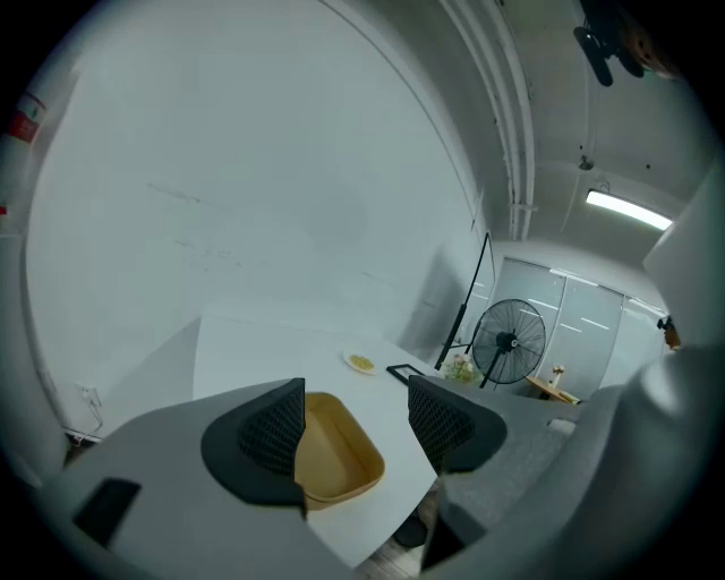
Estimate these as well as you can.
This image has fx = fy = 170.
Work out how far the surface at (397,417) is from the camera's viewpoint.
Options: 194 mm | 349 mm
349 mm
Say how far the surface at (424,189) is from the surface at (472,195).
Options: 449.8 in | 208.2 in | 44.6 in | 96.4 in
44.6 in
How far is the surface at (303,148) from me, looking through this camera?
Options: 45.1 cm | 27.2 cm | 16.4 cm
45.1 cm
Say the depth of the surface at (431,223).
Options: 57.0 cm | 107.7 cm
107.7 cm
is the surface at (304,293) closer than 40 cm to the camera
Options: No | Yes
No
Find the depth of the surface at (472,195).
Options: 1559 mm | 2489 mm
1559 mm
